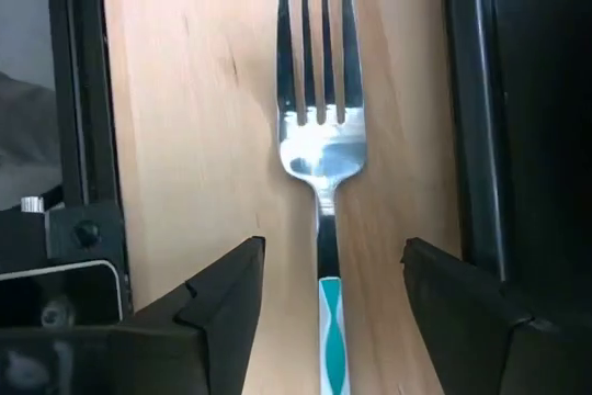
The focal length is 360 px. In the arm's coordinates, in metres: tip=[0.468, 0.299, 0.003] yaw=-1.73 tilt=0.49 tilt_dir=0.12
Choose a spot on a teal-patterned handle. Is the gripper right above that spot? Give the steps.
Teal-patterned handle: at (333, 336)
Going straight down, the gripper lands at: (343, 256)
Offset right in the image ≈ -0.003 m
Offset up in the image ≈ -0.024 m
Image right, in the arm's axes = (cos(yaw), sin(yaw)) = (cos(-1.73), sin(-1.73)) = (-0.159, -0.987)
Image up, in the arm's axes = (-sin(yaw), cos(yaw)) = (0.987, -0.159)
Move = offset right × image right + offset up × image up = -0.003 × (-0.159, -0.987) + (-0.024) × (0.987, -0.159) = (-0.023, 0.007) m
Target = tip + move = (0.468, 0.299) + (-0.023, 0.007) = (0.445, 0.306) m
Length of the move = √((-0.023)² + 0.007²) = 0.024 m
Lined up (within 0.02 m)? 0.024 ≥ 0.02, so no
